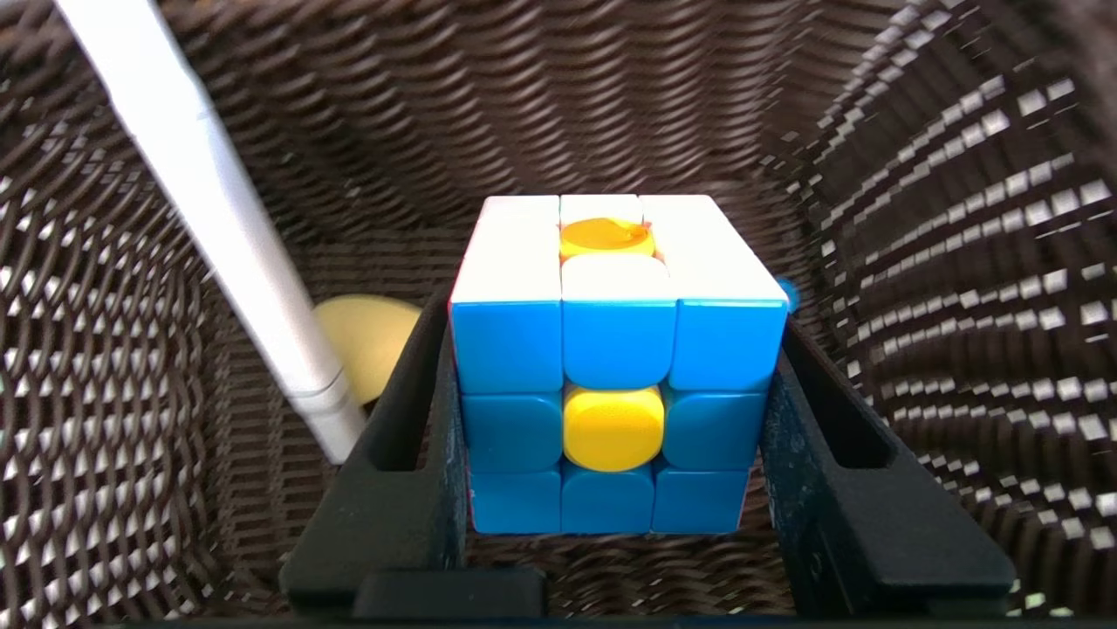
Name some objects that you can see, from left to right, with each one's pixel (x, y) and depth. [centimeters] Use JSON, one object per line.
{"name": "white plastic tube", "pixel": [169, 115], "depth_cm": 12.3}
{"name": "yellow object", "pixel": [368, 335], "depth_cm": 20.3}
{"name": "blue object", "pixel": [500, 347], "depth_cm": 10.6}
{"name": "blue object", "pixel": [502, 503], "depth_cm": 12.5}
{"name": "blue object", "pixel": [511, 432], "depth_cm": 11.6}
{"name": "blue object", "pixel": [592, 502], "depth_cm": 12.4}
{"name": "yellow object", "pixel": [600, 235], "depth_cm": 12.6}
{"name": "yellow object", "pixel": [604, 431], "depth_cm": 11.3}
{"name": "blue object", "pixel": [607, 345], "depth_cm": 10.6}
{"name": "blue object", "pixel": [688, 501], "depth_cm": 12.4}
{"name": "blue object", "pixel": [707, 431], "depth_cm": 11.4}
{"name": "blue object", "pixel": [720, 344], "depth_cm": 10.4}
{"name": "brown wicker basket", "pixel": [933, 181], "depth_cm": 14.9}

